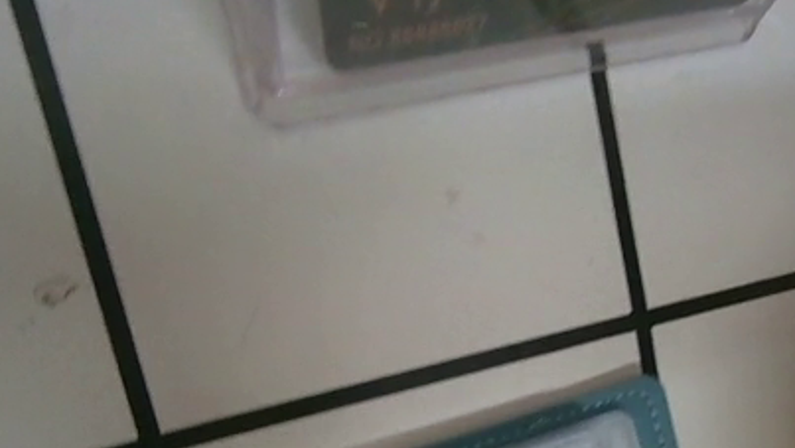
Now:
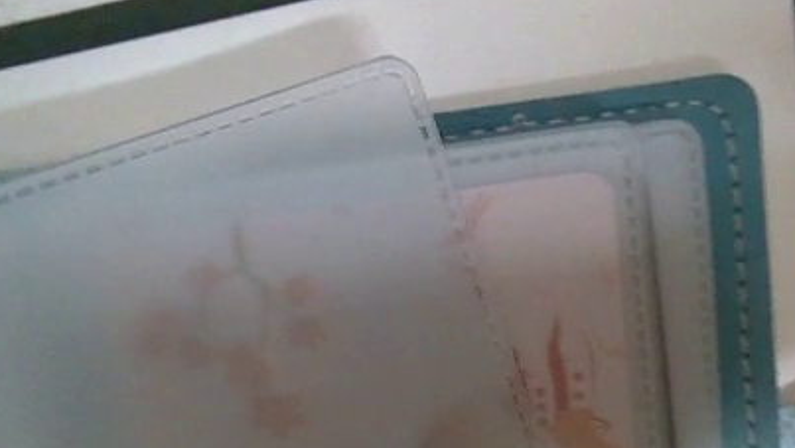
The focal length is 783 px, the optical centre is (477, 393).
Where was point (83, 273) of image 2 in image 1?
out of view
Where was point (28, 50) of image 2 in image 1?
[223, 432]
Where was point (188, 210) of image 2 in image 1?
out of view
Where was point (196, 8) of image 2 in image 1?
[318, 405]
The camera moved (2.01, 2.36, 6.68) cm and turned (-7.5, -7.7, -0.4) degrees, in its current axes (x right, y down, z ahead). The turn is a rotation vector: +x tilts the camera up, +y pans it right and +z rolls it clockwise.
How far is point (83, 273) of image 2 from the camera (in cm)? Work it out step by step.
In image 1: out of view, so can't triangulate
Estimated depth ~ 7.8 cm
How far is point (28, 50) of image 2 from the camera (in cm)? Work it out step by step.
In image 1: (223, 432)
Lens distortion: small
Corrected for the turn = (223, 432) rotated by (7.5, 7.7, 0.4) degrees = (335, 328)
Shift in x = 335 - 28 = 307 px
Pixels from centre = 335 - 477 = -142 px
Depth = (focal length * move right - pixels from centre * move ahead) / shift = (783 * 2.01 - (-142) * 6.68) / 307 = (1573.83 - (-948.56)) / 307 = 2522.39 / 307 = 8.2 cm
